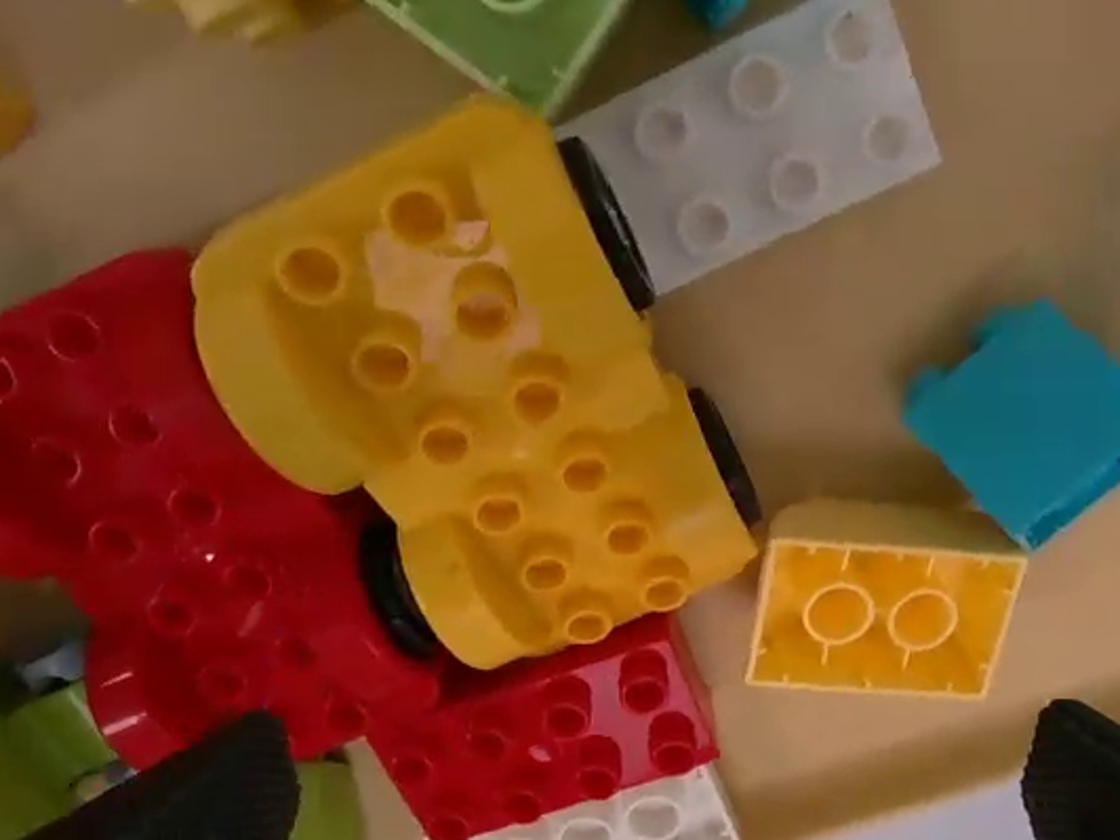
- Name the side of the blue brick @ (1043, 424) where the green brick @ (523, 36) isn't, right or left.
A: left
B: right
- B: right
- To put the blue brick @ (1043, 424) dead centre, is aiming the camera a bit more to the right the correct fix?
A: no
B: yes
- B: yes
